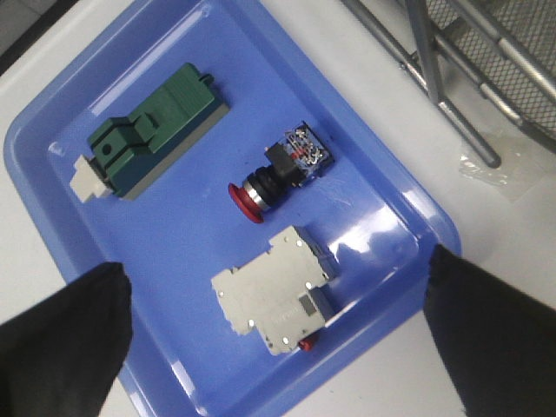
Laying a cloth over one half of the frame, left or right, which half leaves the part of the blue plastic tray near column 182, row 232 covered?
left
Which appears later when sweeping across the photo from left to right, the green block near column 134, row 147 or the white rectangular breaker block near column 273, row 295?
the white rectangular breaker block
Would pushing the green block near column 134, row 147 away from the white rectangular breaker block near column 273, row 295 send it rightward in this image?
no
